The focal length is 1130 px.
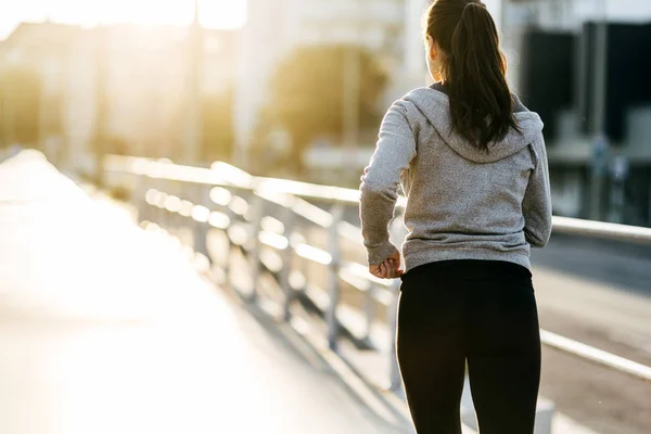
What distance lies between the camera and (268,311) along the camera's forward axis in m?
8.48

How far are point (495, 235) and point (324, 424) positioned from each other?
2424mm

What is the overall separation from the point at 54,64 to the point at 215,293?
8.26 metres

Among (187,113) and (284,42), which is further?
(284,42)

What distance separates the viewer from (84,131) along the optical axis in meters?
38.8

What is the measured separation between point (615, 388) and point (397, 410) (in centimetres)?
289

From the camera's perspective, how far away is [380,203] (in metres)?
2.66

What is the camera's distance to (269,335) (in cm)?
732

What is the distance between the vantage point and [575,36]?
128ft

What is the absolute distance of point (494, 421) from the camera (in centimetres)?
269

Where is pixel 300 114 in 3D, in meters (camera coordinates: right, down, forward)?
(-1.34, -5.39, 59.28)

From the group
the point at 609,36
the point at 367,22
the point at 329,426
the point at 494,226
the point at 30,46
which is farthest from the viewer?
the point at 367,22

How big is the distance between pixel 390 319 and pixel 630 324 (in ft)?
18.6

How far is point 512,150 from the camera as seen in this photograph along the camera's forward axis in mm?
2658

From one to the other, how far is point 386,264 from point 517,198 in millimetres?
366

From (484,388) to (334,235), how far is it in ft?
13.8

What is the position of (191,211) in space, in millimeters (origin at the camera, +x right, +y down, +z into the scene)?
(-1481, -66, 12461)

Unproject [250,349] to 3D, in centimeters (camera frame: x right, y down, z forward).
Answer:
(-45, 79, 674)

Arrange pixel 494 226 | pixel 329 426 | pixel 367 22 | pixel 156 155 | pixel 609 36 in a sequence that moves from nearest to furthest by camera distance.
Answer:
pixel 494 226 < pixel 329 426 < pixel 609 36 < pixel 156 155 < pixel 367 22

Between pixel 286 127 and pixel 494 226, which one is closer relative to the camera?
pixel 494 226

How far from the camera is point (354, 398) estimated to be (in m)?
5.46

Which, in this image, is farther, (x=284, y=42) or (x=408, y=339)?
(x=284, y=42)

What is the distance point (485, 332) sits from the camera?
263 cm
